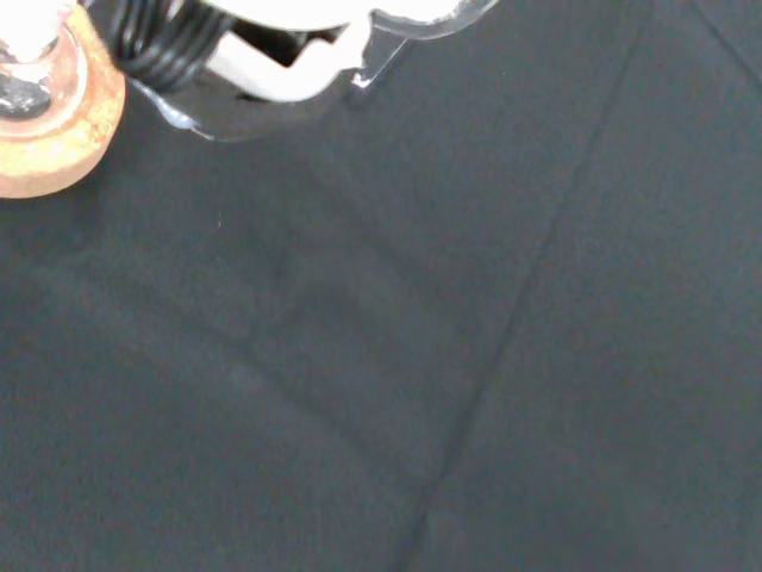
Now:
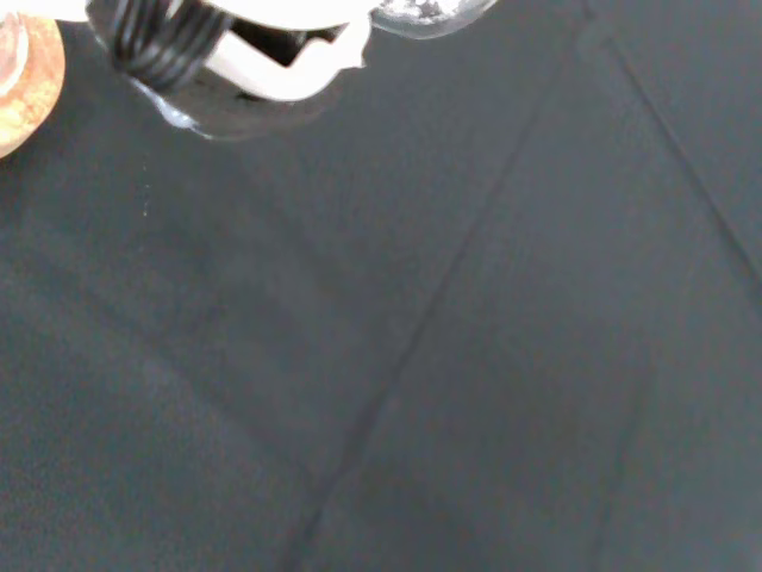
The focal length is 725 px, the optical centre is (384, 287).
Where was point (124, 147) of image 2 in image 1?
[193, 161]
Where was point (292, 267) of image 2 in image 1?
[370, 265]
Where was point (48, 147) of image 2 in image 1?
[120, 168]
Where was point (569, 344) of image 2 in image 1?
[684, 326]
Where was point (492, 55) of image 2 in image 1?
[561, 31]
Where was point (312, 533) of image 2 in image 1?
[420, 538]
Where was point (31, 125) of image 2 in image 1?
[98, 143]
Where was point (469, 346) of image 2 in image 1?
[570, 334]
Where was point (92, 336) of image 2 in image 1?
[178, 348]
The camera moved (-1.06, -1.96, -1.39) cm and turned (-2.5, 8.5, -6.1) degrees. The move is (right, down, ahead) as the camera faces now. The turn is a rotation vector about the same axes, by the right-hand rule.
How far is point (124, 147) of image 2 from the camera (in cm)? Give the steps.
In image 1: (193, 161)
Lens distortion: small
With the camera's turn undone = (193, 161) rotated by (2.5, -8.5, 6.1) degrees = (88, 94)
Parallax in y = 94 - 147 = -53 px
Pixels from centre = 94 - 287 = -193 px
Depth = (focal length * move down - pixels from centre * move ahead) / parallax = (725 * (-1.96) - (-193) * (-1.39)) / (-53) = (-1421 - 268.27) / (-53) = -1689.27 / (-53) = 31.9 cm
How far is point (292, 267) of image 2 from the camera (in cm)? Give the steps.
In image 1: (370, 265)
Lens distortion: small
With the camera's turn undone = (370, 265) rotated by (2.5, -8.5, 6.1) degrees = (266, 226)
Parallax in y = 226 - 267 = -41 px
Pixels from centre = 226 - 287 = -61 px
Depth = (focal length * move down - pixels from centre * move ahead) / parallax = (725 * (-1.96) - (-61) * (-1.39)) / (-41) = (-1421 - 84.79) / (-41) = -1505.79 / (-41) = 36.7 cm
